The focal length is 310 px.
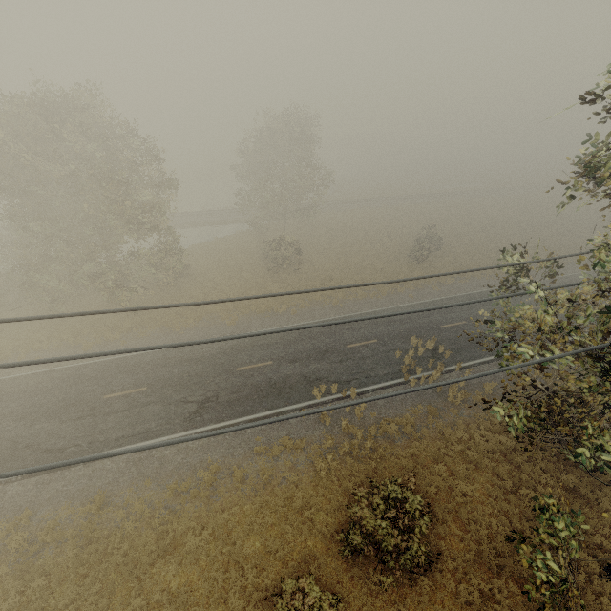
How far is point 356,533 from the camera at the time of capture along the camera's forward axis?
34.0 ft

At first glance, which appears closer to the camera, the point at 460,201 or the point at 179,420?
the point at 179,420

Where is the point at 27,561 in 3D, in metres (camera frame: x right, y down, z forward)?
(-9.91, 9.13, 10.88)

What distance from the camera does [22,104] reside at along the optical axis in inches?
666

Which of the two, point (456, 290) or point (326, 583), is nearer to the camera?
point (326, 583)

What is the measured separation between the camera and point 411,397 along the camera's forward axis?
57.0 ft

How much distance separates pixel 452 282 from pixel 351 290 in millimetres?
9736

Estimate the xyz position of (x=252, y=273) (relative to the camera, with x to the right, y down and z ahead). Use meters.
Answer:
(-5.18, -3.13, 29.86)

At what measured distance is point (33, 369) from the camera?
19.4 m

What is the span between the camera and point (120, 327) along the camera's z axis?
22578 mm

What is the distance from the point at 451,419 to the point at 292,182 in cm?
2815

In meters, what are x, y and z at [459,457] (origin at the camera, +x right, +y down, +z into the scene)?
(7.25, 7.16, 14.36)

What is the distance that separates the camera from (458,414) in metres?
16.4

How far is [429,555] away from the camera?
10516 millimetres

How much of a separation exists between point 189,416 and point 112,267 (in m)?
12.5

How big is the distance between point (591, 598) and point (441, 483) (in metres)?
5.12

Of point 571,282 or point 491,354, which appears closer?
point 491,354

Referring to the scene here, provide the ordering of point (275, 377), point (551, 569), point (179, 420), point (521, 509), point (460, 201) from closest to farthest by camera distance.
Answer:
point (551, 569), point (521, 509), point (179, 420), point (275, 377), point (460, 201)

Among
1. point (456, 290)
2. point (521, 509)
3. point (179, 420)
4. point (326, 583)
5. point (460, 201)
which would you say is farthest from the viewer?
point (460, 201)

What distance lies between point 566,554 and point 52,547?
16849mm

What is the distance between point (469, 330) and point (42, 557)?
25.3 metres

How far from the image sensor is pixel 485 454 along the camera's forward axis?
46.5ft
